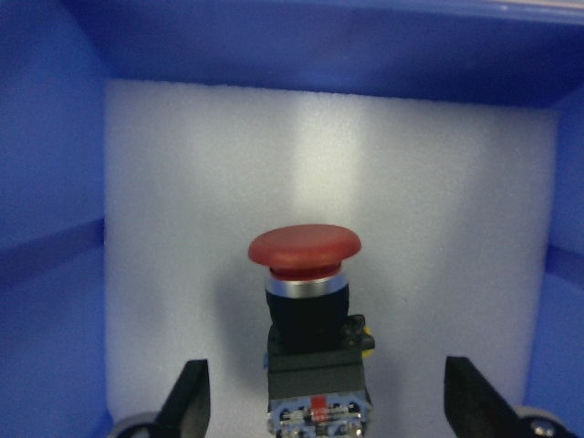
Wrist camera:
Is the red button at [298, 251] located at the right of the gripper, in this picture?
no
